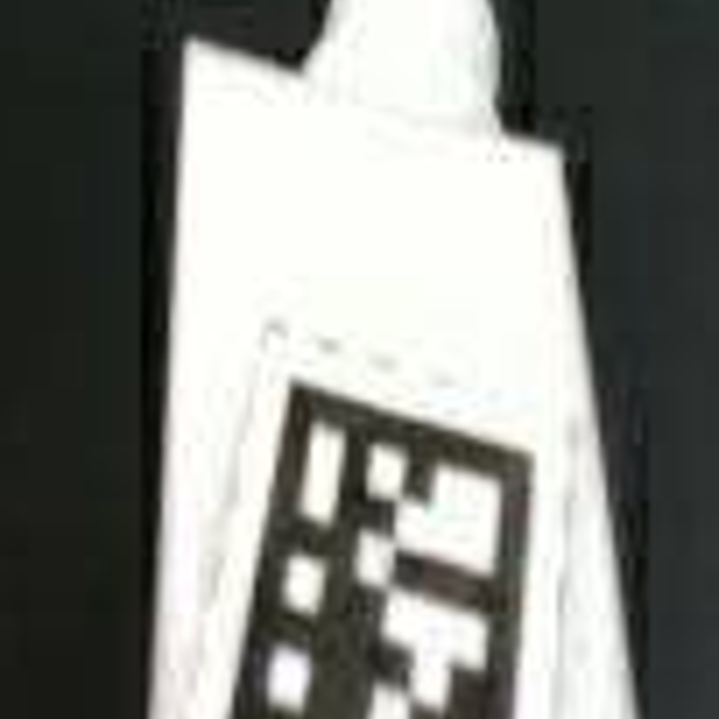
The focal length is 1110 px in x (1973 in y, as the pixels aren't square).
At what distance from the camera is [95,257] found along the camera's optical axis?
0.480 ft

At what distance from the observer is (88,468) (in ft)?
0.43

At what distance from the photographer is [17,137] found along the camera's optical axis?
0.509 ft

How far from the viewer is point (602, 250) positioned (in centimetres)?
15.0

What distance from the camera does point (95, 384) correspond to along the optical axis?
0.14m

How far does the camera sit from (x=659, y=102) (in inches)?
6.38

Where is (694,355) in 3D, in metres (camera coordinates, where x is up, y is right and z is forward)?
(0.000, 0.042, 0.143)

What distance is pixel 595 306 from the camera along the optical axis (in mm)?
146

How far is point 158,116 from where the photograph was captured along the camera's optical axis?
158 millimetres

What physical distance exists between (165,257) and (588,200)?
2.25 inches

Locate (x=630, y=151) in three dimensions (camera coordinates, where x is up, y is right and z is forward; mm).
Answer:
(16, 38, 158)

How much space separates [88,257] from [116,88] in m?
0.02

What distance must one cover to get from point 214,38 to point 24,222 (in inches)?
1.28

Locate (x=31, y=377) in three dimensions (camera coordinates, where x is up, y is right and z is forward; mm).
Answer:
(-1, -41, 138)

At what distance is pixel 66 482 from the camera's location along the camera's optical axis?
132 mm
